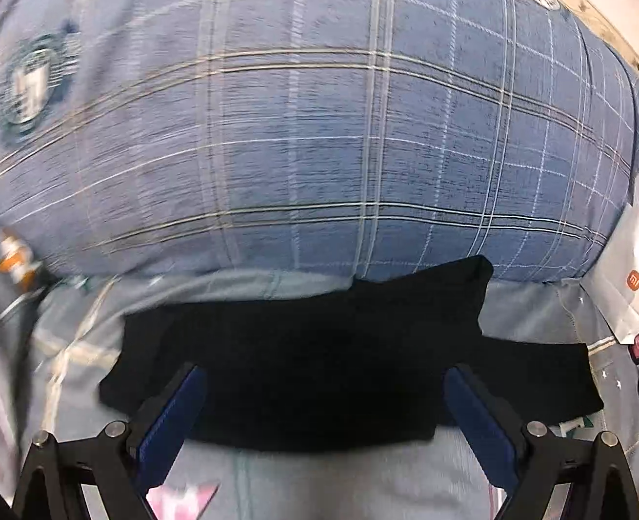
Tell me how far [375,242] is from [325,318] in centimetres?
9.3

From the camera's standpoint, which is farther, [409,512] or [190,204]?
[190,204]

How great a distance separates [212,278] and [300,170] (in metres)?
0.148

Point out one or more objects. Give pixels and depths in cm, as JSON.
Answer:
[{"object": "quilt", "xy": [274, 142], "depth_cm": 24.0}, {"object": "pants", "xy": [324, 377], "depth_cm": 24.9}, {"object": "bed", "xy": [324, 507], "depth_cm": 17.8}]

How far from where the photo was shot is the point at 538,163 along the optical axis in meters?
0.258

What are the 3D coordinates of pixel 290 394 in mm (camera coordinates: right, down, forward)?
(-25, 114, 237)

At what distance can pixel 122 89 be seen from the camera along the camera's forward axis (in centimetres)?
19.3

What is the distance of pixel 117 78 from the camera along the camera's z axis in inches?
7.35

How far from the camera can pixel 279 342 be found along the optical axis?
269mm

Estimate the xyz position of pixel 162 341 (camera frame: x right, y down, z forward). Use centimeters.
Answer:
(-15.4, 7.7, 25.7)

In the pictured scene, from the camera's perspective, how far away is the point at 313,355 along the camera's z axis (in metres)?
0.263

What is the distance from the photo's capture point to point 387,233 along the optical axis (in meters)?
0.300

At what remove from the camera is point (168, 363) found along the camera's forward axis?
9.56 inches

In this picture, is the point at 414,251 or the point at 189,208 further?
the point at 414,251

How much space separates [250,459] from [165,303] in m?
0.179

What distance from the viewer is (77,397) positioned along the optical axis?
8.01 inches

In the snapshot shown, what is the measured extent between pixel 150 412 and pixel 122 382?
217mm

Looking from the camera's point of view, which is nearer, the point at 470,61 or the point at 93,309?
the point at 470,61
